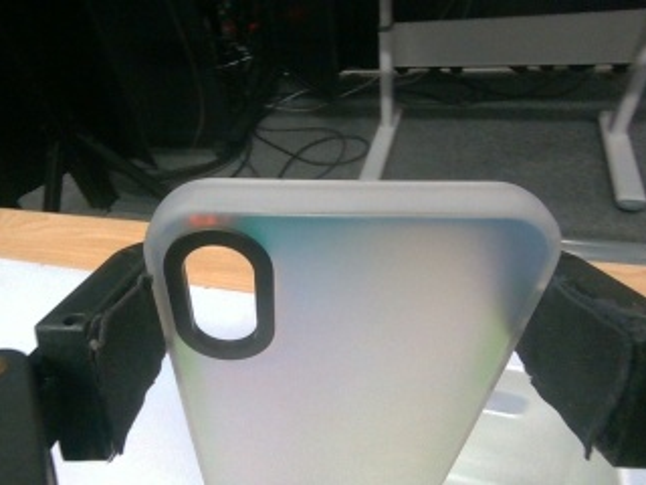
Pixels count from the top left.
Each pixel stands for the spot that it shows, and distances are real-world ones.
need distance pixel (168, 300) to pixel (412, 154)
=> 1594 mm
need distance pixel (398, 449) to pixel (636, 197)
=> 1455 mm
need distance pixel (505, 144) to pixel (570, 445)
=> 1508 mm
